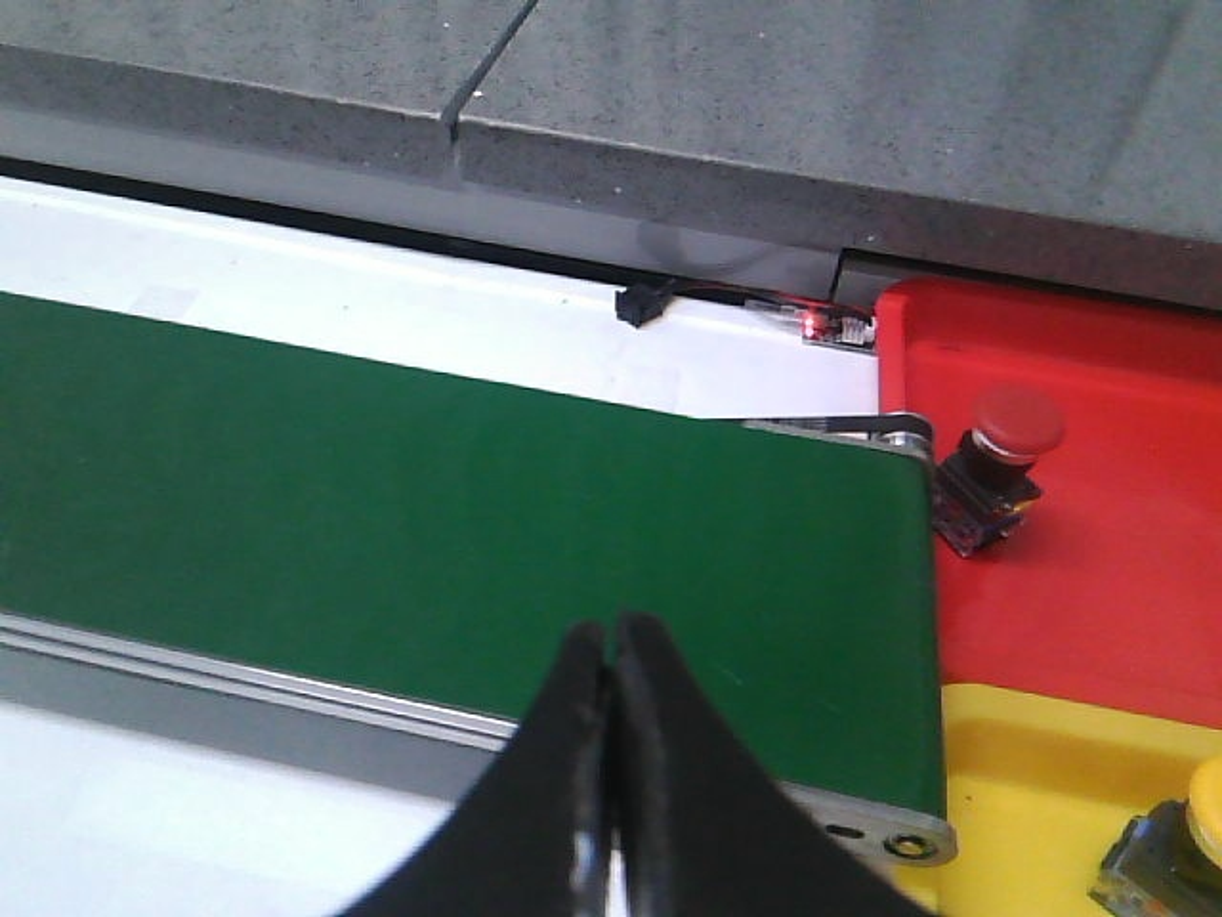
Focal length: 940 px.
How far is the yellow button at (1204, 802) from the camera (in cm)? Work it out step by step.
Physical span ≈ 2.6 cm
Edges: (1204, 763), (1204, 853)
Apparent span = 853 - 763 = 90 px
Depth = focal length · physical span / apparent span = 940 · 2.6 / 90 = 27.2 cm
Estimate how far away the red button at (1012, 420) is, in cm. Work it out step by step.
Physical span ≈ 3.6 cm
Edges: (974, 420), (1064, 420)
Apparent span = 1064 - 974 = 90 px
Depth = focal length · physical span / apparent span = 940 · 3.6 / 90 = 37.6 cm
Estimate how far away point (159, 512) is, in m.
0.344
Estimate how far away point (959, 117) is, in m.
0.536
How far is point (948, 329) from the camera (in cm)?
53.4
